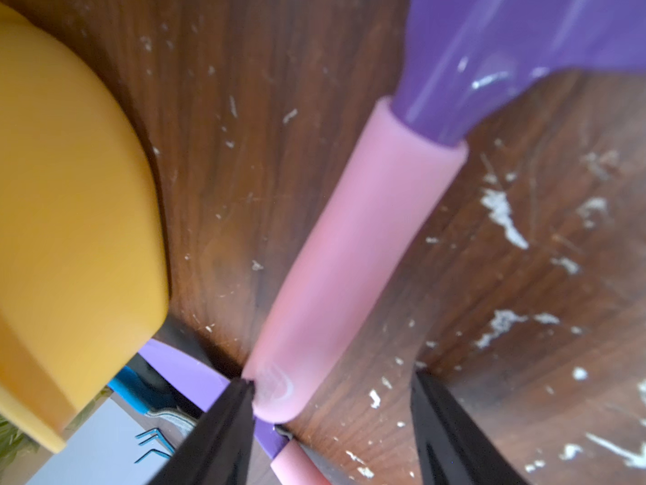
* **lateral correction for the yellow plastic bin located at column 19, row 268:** Left.
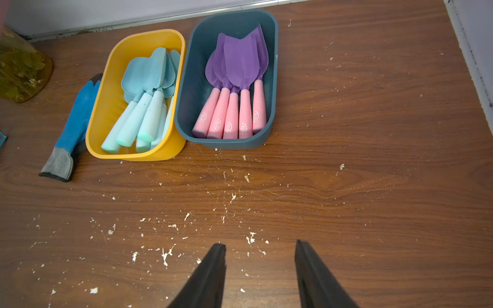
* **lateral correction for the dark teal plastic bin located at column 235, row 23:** Left.
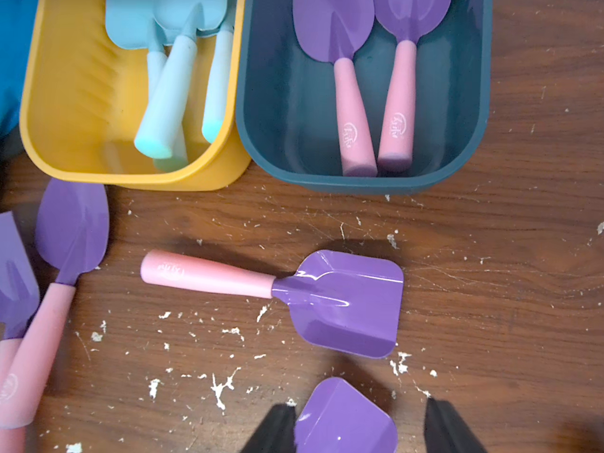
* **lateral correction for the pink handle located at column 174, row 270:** Left.
